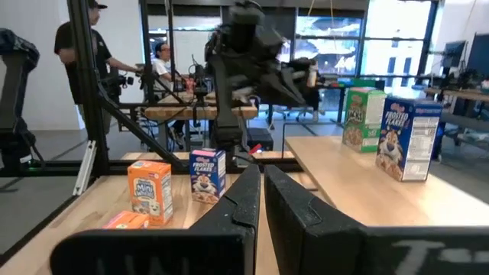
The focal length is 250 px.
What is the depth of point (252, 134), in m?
2.45
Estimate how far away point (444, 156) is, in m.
3.13
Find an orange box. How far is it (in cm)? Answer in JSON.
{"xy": [148, 173], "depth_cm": 47.5}
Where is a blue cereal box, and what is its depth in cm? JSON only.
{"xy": [411, 114], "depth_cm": 34.9}
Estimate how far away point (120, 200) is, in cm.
59.6
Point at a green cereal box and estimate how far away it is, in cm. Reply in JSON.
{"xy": [365, 98], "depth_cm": 47.2}
